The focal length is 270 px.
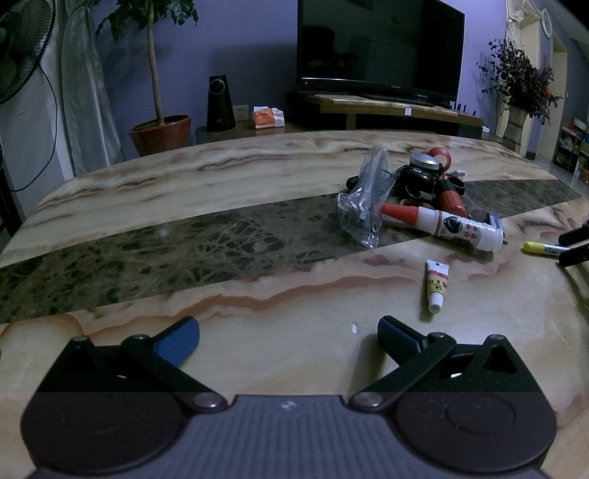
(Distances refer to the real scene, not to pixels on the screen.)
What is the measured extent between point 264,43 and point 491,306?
1457 millimetres

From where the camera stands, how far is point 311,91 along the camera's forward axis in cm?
118.3

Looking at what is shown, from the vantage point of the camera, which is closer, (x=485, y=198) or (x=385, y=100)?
(x=485, y=198)

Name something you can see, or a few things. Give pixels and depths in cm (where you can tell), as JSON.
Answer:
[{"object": "small white tube", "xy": [436, 286], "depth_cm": 17.0}, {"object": "crumpled clear plastic bag", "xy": [364, 199]}, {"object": "potted plant", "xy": [162, 133], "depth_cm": 80.5}, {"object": "fan", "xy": [22, 48]}, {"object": "TV", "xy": [379, 48], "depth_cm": 98.3}]

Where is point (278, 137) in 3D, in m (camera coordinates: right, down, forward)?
(-0.021, -0.222, 0.490)

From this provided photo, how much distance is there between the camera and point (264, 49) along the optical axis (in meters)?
1.09

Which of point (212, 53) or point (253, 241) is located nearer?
point (253, 241)

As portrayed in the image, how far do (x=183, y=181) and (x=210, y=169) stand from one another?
1.76 inches

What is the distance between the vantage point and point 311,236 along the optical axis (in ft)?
0.77

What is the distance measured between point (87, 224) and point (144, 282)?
0.531 feet

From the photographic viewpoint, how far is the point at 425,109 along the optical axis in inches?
43.47

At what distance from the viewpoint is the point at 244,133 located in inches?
40.28

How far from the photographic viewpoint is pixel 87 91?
66.3 cm

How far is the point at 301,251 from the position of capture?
0.714 ft

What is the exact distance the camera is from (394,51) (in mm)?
1006

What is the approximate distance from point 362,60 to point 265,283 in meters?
1.28

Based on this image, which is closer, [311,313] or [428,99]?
[311,313]

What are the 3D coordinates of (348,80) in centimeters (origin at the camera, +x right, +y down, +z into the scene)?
(26.8, -79.7, 105.4)
